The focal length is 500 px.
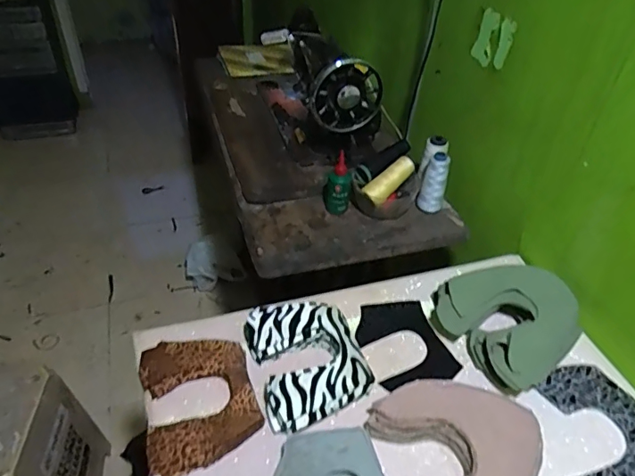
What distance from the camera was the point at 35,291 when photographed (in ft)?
5.408

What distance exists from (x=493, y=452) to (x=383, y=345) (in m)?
0.197

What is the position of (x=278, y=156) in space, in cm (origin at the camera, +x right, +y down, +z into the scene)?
(-7.8, -16.3, 100.6)

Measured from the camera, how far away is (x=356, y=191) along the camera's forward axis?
88.0cm

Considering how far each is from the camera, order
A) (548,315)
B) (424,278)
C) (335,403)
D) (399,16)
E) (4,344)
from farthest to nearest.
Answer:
(4,344) → (399,16) → (424,278) → (548,315) → (335,403)

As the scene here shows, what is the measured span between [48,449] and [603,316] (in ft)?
3.416

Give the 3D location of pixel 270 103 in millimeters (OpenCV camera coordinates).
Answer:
(-106, -303, 1137)

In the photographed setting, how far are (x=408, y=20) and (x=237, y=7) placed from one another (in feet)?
4.311

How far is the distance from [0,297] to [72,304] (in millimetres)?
281

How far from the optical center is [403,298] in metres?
0.747

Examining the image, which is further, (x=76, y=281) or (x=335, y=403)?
(x=76, y=281)

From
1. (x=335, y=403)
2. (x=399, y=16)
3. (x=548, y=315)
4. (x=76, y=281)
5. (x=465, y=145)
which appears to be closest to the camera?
(x=335, y=403)

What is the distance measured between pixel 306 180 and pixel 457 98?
1.049 ft

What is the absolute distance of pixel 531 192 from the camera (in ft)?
2.645

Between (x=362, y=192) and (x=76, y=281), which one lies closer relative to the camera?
(x=362, y=192)

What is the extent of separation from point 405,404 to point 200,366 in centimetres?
26.0

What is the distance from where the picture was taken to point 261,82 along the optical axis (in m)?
1.226

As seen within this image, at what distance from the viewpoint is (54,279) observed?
168.3 centimetres

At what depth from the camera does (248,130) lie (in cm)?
106.2

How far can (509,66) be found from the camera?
79.8 cm

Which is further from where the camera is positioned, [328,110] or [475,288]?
[328,110]

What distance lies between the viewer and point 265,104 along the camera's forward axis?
113.2 cm

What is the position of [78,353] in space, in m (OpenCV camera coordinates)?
(-0.708, 0.342, 1.489)
